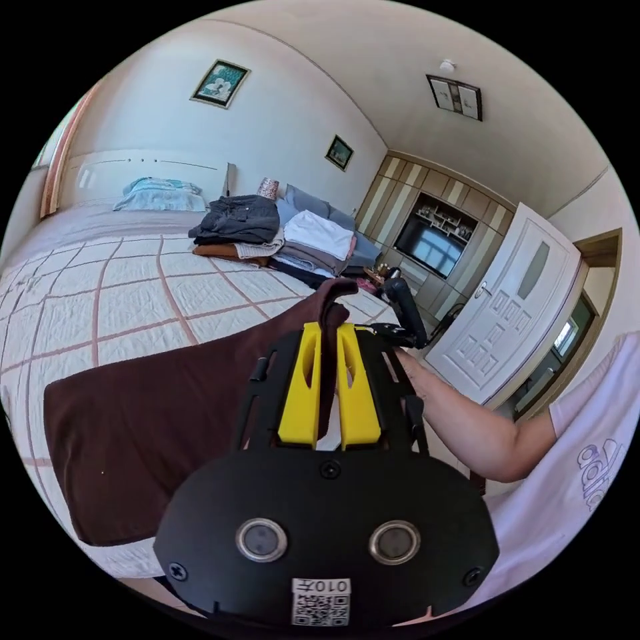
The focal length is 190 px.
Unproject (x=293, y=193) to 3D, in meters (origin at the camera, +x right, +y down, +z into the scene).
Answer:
(-0.433, -1.914, 2.277)

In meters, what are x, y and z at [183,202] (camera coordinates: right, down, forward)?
(-1.264, -1.116, 1.174)

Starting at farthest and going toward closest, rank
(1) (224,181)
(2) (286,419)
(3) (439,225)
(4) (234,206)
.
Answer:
(3) (439,225) → (1) (224,181) → (4) (234,206) → (2) (286,419)

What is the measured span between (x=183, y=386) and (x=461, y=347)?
2511mm

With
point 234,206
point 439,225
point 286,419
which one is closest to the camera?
point 286,419

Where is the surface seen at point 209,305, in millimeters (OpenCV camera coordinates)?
(-293, -54, 428)

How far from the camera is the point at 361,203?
366.2 centimetres

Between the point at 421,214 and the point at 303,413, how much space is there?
4399 millimetres

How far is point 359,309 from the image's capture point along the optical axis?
0.77 m

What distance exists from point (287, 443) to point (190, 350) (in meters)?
0.32

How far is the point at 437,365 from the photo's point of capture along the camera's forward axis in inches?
84.16

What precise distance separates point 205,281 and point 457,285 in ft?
12.80

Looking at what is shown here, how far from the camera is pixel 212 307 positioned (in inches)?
16.76

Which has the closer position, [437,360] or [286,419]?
[286,419]

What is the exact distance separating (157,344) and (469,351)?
258.6cm

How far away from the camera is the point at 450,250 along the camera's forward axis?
3010 mm

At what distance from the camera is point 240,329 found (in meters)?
0.41

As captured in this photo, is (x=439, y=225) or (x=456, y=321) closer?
(x=456, y=321)

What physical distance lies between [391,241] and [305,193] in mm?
2047

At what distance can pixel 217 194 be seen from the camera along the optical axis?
1.68m

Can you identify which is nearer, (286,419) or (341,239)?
(286,419)

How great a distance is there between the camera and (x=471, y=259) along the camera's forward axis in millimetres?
2702

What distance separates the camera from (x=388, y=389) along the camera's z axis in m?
0.08
